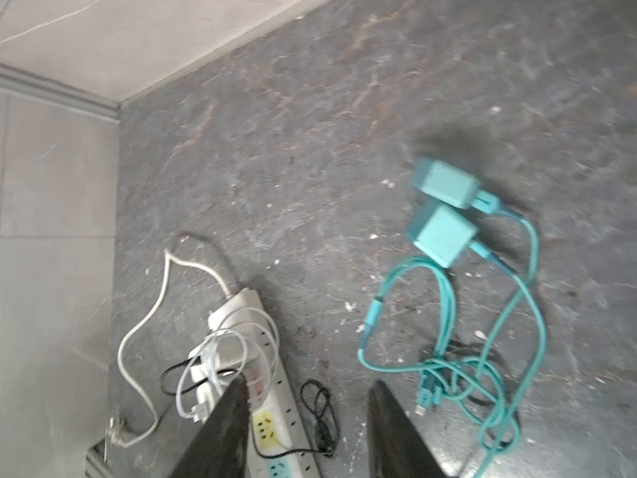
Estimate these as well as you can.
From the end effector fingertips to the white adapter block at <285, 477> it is 33.4 cm.
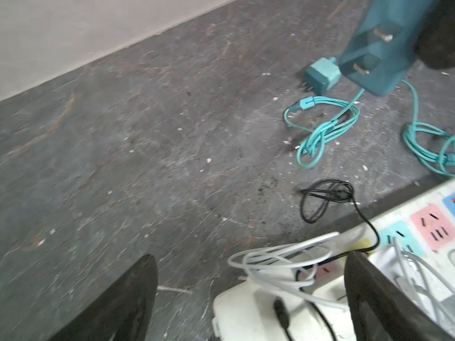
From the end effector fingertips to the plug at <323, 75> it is 29.9 cm.
